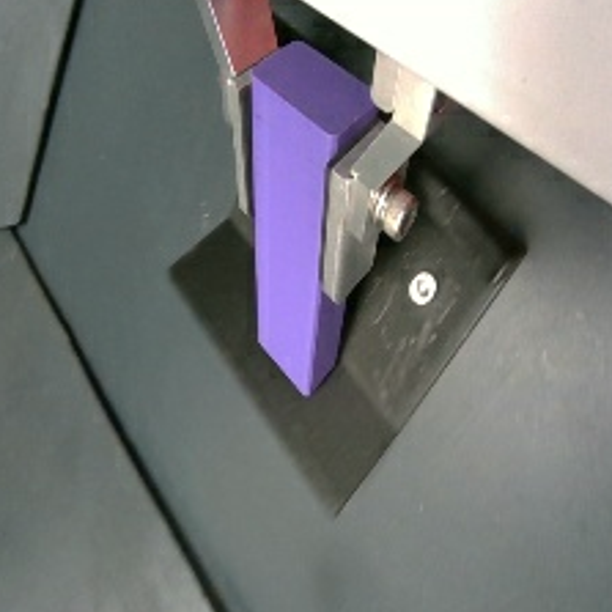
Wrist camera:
- point <185, 478> camera range: 27.2 cm
- farther object (point <522, 415> | point <94, 242>): point <94, 242>
- shallower of point <12, 341> and point <495, 533>: point <495, 533>
